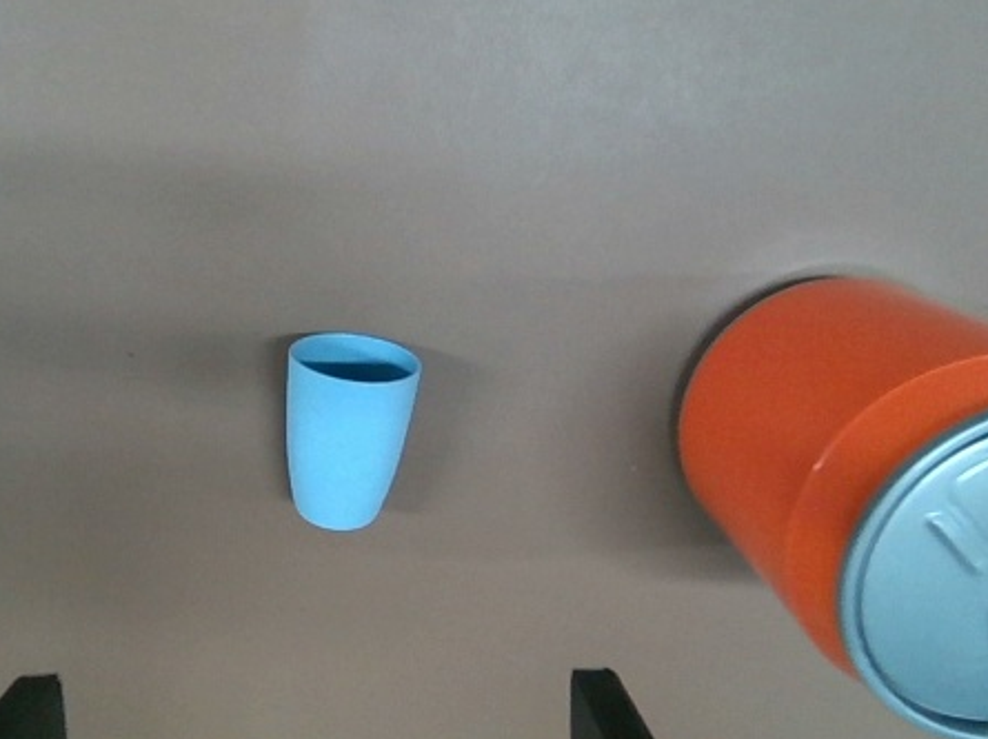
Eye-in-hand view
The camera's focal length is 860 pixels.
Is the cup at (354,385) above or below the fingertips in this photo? Above
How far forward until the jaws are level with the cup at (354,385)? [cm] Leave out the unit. 31.7
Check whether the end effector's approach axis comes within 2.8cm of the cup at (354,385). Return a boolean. True
